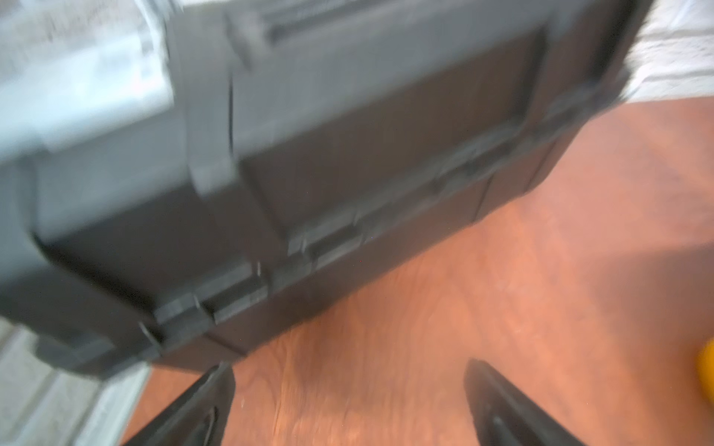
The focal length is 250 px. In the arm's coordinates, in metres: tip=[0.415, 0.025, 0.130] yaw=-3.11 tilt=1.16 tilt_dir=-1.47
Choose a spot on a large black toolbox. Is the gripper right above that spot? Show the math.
Large black toolbox: at (347, 155)
Where the gripper would land: (375, 406)
Error right in the image: about 0.003 m
Error up in the image: about 0.081 m
Image right, in the arm's axes = (cos(yaw), sin(yaw)) = (cos(-3.11), sin(-3.11)) = (-1.000, -0.032)
Image up, in the arm's axes = (-sin(yaw), cos(yaw)) = (0.032, -1.000)
Move = error right * image right + error up * image up = 0.003 * (-1.000, -0.032) + 0.081 * (0.032, -1.000) = (0.000, -0.081) m
New position = tip + move = (0.415, 0.025) + (0.000, -0.081) = (0.415, -0.056) m
Distance to move = sqrt(0.000^2 + (-0.081)^2) = 0.081 m
Lined up (within 0.02 m)? 0.081 >= 0.02, so no
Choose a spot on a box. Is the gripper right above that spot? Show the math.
Box: at (387, 141)
Where the gripper would land: (375, 406)
Error right in the image: about 0.023 m
Error up in the image: about 0.091 m
Image right, in the arm's axes = (cos(yaw), sin(yaw)) = (cos(-3.11), sin(-3.11)) = (-1.000, -0.032)
Image up, in the arm's axes = (-sin(yaw), cos(yaw)) = (0.032, -1.000)
Move = error right * image right + error up * image up = 0.023 * (-1.000, -0.032) + 0.091 * (0.032, -1.000) = (-0.020, -0.092) m
New position = tip + move = (0.415, 0.025) + (-0.020, -0.092) = (0.395, -0.067) m
Distance to move = sqrt((-0.020)^2 + (-0.092)^2) = 0.094 m
Lined up (within 0.02 m)? 0.094 >= 0.02, so no
